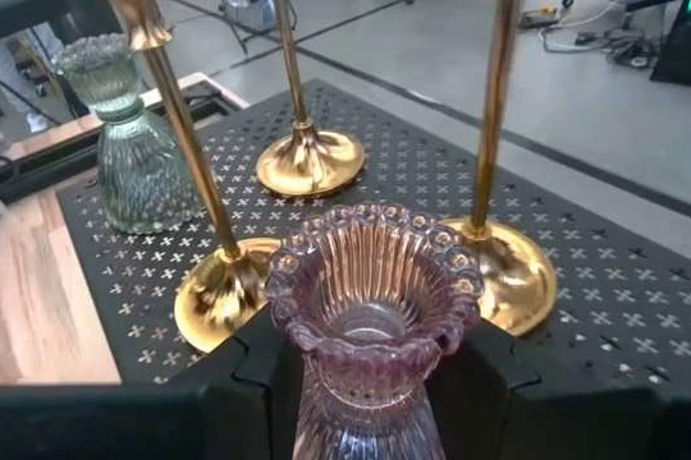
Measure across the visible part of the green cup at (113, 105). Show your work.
Real span ≈ 10.1 cm
Endpoints: (86, 37), (162, 230)
Apparent span = √((162 - 86)² + (230 - 37)²) = 207 px
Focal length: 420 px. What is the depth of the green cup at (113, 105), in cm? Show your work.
Distance = focal length × real span / apparent span = 420 × 10.1 / 207 = 20.5 cm
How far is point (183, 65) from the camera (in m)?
3.046
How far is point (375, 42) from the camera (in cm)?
286.7
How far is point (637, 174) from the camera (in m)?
1.589
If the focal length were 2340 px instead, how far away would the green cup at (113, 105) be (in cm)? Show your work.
Distance = focal length × real span / apparent span = 2340 × 10.1 / 207 = 114.2 cm
